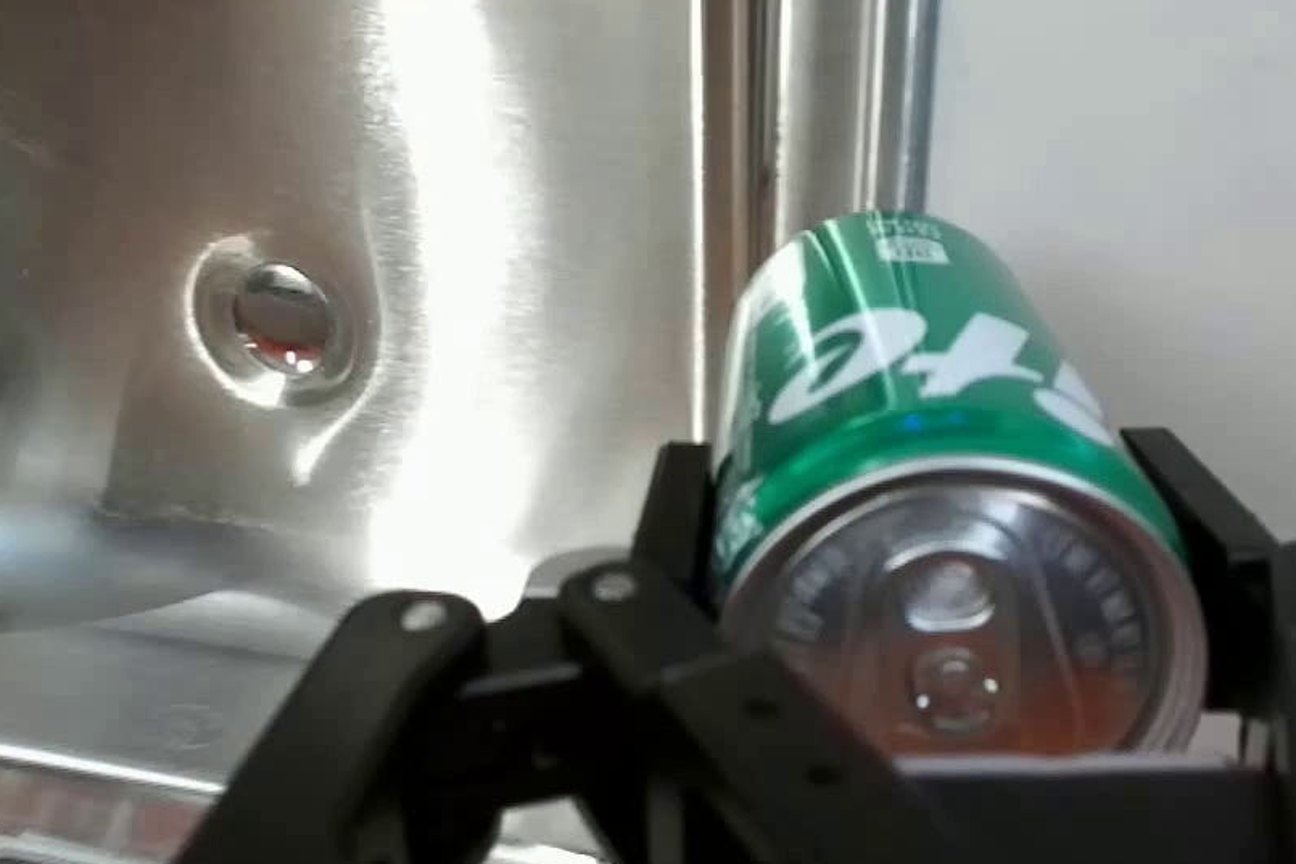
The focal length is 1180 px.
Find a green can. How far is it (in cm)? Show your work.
Position in the image: (947, 539)
Opposite edges: (718, 484), (1148, 484)
Size in pixels = 1148 - 718 = 430 px
Physical size ~ 4.9 cm
Distance from the camera = focal length * physical size / size in pixels = 1180 * 4.9 / 430 = 13.4 cm
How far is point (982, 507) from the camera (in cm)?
12.5
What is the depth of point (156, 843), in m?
0.39
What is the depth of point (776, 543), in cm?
12.9
